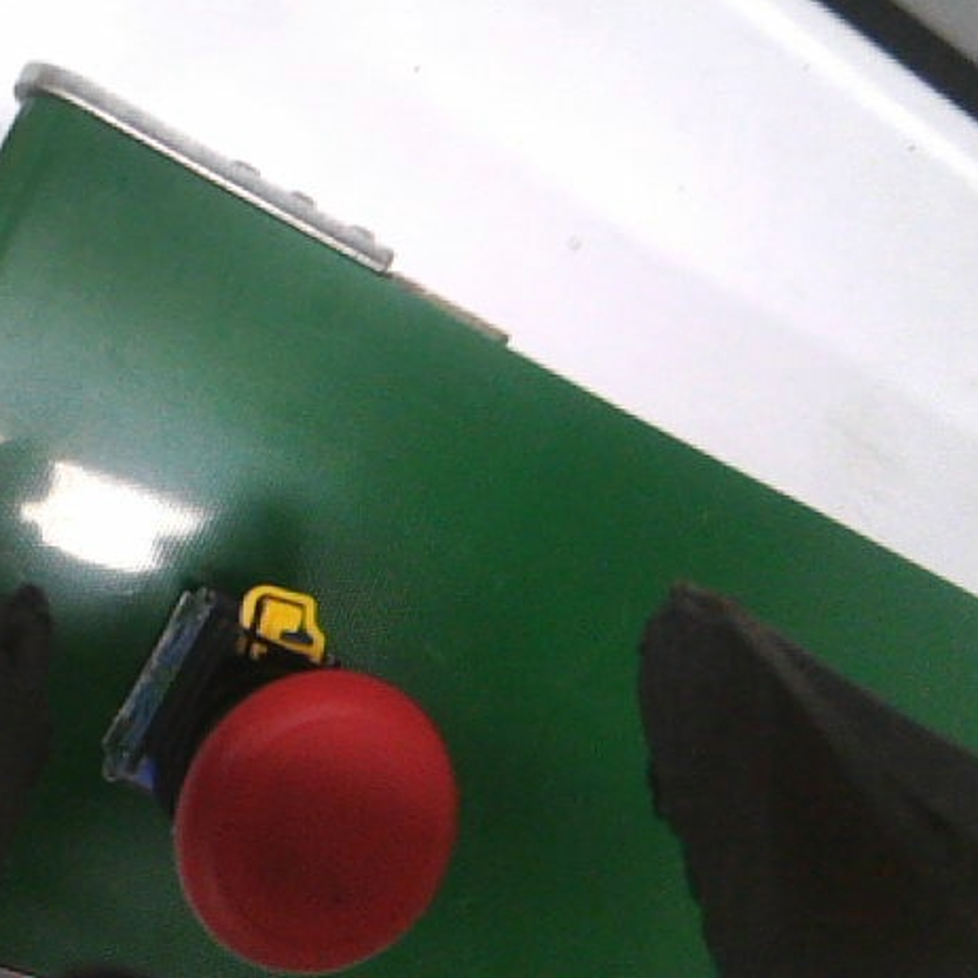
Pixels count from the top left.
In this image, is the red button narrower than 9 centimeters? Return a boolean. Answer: True
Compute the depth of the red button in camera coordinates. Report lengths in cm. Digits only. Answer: 13.3
